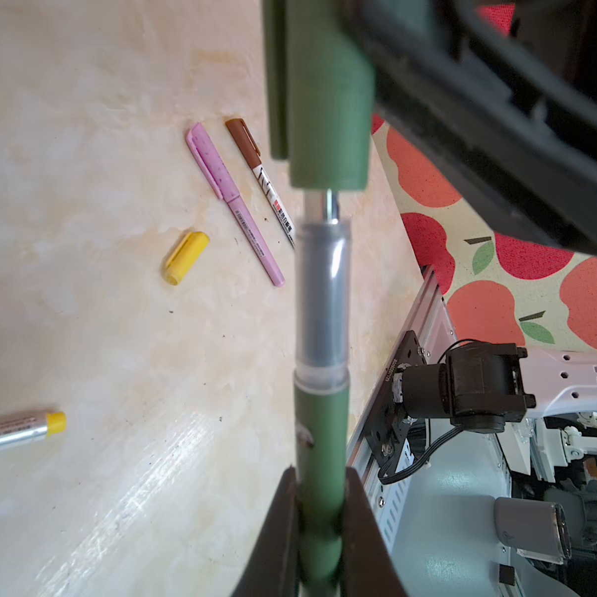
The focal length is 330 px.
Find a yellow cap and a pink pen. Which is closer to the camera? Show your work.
Yellow cap: pixel (186, 257), depth ≈ 22.7 cm
Pink pen: pixel (235, 204), depth ≈ 27.5 cm
Comparison: 22.7 < 27.5
Closer: yellow cap
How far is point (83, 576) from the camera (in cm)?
15.9
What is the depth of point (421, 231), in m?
0.660
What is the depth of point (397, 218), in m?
0.582
